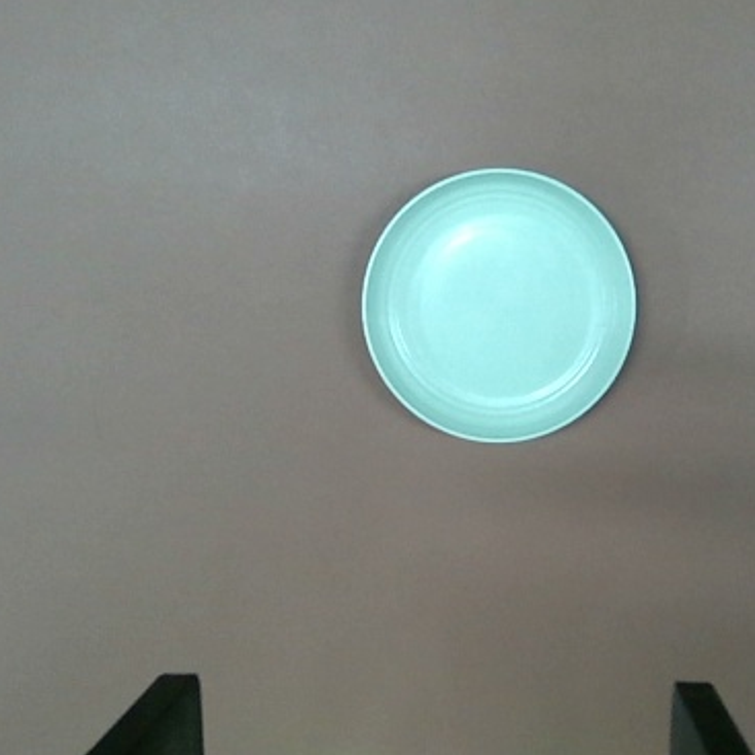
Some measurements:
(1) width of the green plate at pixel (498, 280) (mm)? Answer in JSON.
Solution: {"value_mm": 199}
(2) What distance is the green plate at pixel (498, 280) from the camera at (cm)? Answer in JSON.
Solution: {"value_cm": 59.8}
